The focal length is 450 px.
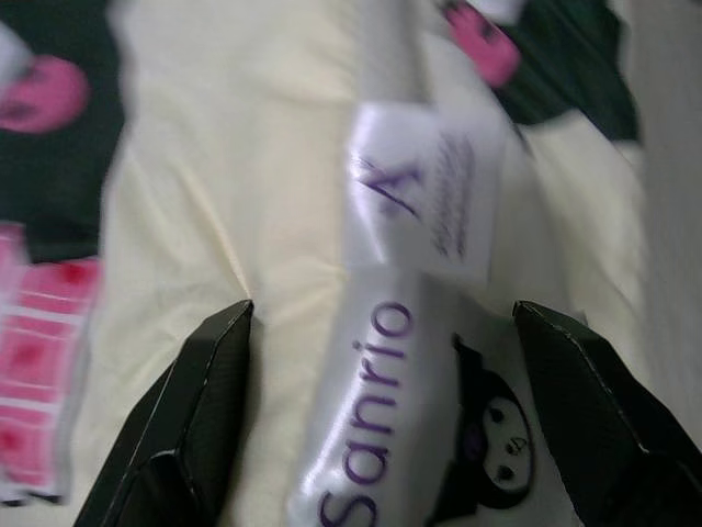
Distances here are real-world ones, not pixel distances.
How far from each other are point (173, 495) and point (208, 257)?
2.71 inches

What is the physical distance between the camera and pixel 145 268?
0.132 metres

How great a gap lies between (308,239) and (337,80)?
4.3 centimetres

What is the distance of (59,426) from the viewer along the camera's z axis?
0.464 feet

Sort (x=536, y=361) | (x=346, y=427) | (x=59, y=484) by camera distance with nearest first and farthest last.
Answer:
(x=346, y=427) → (x=536, y=361) → (x=59, y=484)

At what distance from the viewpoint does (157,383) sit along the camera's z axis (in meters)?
0.076

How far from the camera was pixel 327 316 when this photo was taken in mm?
90

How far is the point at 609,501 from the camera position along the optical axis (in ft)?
0.240

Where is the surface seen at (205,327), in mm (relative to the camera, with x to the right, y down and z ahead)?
(-29, 13, 91)

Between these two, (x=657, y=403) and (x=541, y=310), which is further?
(x=541, y=310)

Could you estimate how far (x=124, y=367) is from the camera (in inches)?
5.23

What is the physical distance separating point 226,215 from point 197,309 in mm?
27

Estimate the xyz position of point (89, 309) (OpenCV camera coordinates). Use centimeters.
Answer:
(-8.2, 1.5, 14.1)

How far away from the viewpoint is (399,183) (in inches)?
3.43

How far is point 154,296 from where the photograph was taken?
0.424ft

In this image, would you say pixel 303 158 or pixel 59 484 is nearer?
pixel 303 158

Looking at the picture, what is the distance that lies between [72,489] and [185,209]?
0.313 feet

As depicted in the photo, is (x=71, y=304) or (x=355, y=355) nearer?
(x=355, y=355)

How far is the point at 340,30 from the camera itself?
0.121m

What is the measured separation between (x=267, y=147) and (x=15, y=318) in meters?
0.106

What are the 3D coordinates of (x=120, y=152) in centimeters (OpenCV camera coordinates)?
(-8.0, -3.8, 15.6)

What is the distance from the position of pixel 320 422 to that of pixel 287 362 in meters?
0.023

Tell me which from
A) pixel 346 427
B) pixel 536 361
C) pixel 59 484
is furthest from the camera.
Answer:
pixel 59 484
